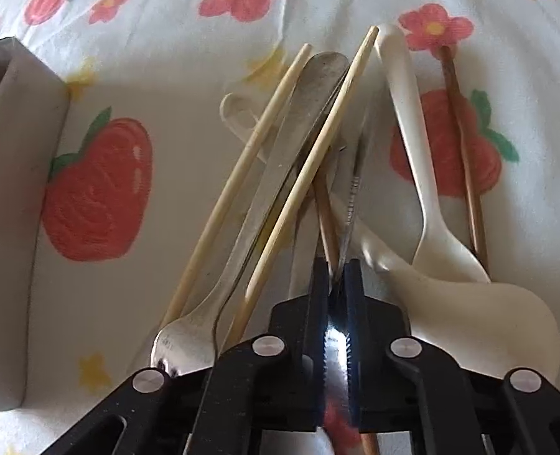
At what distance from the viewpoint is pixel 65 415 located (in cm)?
15.7

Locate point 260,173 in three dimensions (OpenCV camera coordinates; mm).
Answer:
(-8, -22, 157)

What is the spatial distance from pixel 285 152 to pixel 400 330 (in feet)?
0.289

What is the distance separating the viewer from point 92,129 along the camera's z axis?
18.9cm

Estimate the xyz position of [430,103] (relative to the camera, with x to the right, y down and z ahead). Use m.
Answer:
(0.062, -0.051, 0.146)

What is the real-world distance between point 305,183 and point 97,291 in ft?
0.360

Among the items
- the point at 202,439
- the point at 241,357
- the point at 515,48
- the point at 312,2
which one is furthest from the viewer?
the point at 312,2

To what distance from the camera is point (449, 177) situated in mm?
137

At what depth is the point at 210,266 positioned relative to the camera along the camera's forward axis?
0.506 feet

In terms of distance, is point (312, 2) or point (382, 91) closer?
point (382, 91)

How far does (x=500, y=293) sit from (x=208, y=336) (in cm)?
10.6

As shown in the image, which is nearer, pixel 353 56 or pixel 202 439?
pixel 202 439

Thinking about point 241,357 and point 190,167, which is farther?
point 190,167

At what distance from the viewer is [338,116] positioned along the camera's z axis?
0.143 meters

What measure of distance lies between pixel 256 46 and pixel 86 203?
0.382 feet

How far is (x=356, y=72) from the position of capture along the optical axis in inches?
5.70

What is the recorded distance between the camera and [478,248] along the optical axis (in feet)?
0.419

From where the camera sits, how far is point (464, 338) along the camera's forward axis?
0.368 ft

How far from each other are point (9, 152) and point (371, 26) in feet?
0.635

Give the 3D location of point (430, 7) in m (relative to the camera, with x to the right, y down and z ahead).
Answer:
(0.072, -0.108, 0.156)

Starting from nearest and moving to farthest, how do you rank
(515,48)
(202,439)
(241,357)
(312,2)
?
1. (202,439)
2. (241,357)
3. (515,48)
4. (312,2)

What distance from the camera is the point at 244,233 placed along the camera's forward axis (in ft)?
0.495

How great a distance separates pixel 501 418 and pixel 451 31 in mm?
164
